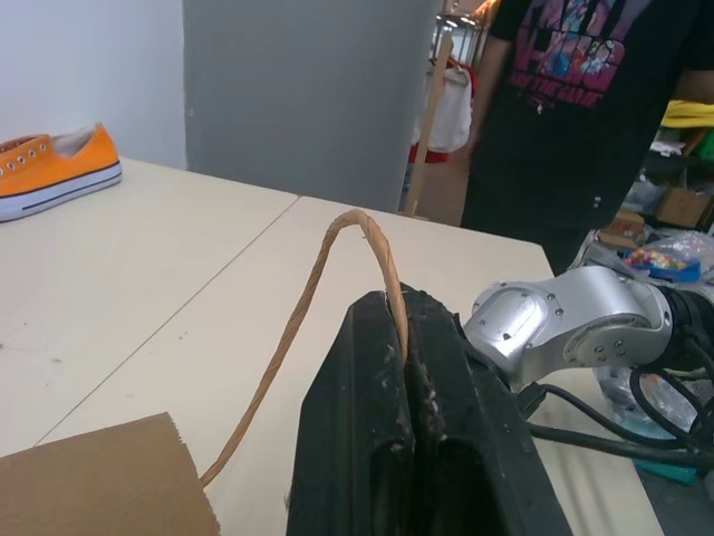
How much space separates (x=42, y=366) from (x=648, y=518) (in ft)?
1.328

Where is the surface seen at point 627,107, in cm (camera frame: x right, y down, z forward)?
(52.1, -31.3, 84.1)

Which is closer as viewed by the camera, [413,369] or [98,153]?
[413,369]

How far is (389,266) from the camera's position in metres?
0.083

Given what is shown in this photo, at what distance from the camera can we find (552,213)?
2.979 feet

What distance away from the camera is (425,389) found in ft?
0.203

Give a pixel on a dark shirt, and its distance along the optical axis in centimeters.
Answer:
[579,101], 85.1 centimeters

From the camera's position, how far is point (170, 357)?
13.23 inches

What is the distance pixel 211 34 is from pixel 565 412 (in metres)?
0.877

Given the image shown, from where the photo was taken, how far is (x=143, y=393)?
0.303m

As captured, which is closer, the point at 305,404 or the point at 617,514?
the point at 305,404

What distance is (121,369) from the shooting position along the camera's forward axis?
31.9 cm

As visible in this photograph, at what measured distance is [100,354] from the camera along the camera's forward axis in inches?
12.96

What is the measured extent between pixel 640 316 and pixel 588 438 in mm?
92

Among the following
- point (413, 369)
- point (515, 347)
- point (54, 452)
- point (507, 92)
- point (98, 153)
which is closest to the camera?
point (413, 369)

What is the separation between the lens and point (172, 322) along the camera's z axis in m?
0.373

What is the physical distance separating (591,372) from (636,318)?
0.366ft

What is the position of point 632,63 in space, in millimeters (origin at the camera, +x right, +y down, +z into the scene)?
(514, -388, 816)
